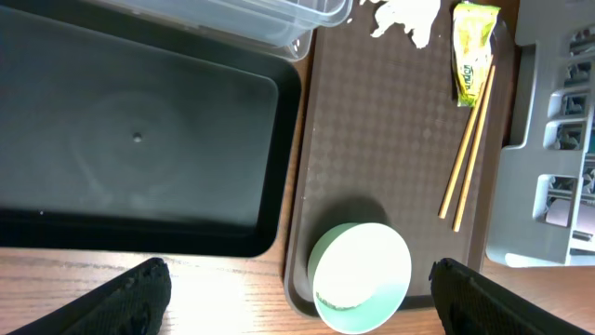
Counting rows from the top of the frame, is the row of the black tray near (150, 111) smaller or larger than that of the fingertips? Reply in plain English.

The row number is smaller for the black tray near (150, 111).

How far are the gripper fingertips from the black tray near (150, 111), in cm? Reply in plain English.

approx 24.0 centimeters

